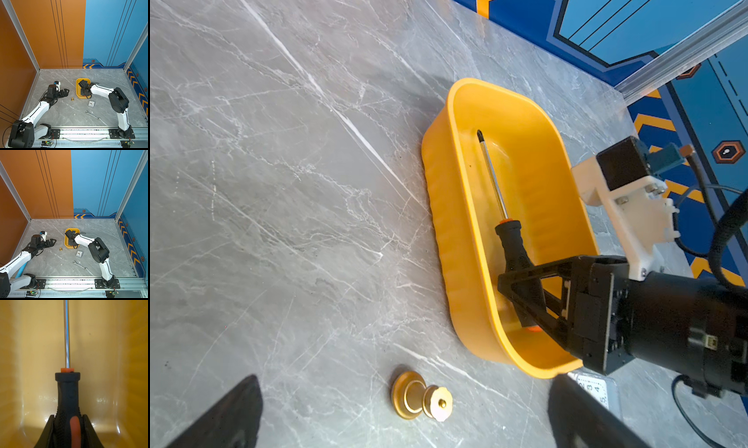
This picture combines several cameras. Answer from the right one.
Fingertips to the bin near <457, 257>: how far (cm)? Approximately 15.6 cm
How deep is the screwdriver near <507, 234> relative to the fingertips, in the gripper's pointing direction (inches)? Approximately 7.5 in
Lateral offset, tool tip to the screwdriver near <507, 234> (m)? Right by 0.098 m
